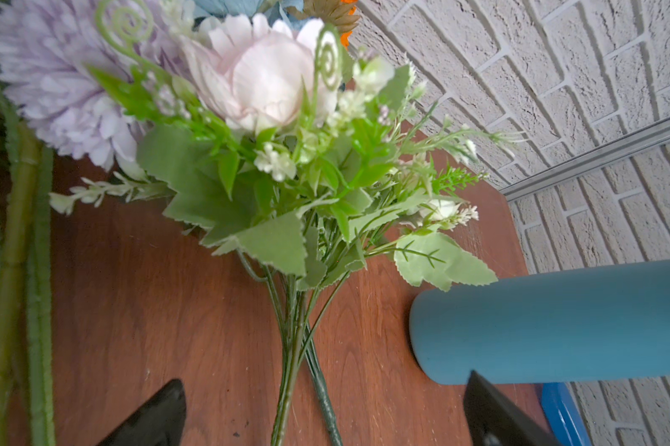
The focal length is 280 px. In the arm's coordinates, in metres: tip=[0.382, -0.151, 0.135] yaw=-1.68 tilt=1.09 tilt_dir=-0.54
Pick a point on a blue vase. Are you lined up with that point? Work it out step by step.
Blue vase: at (612, 322)
Spot straight below the gripper: (203, 390)
Gap right in the picture ~ 0.229 m
Gap up in the picture ~ 0.037 m
Picture right, in the arm's axes = (cos(yaw), sin(yaw)) = (cos(-1.68), sin(-1.68)) = (-0.109, -0.994)
Picture up, in the arm's axes = (-sin(yaw), cos(yaw)) = (0.994, -0.109)
Move = gap right * picture right + gap up * picture up = 0.229 * (-0.109, -0.994) + 0.037 * (0.994, -0.109) = (0.012, -0.232) m
New position = tip + move = (0.382, -0.151) + (0.012, -0.232) = (0.394, -0.383) m
Length of the move = sqrt(0.012**2 + (-0.232)**2) = 0.232 m
Lined up (within 0.02 m)? 0.232 >= 0.02, so no
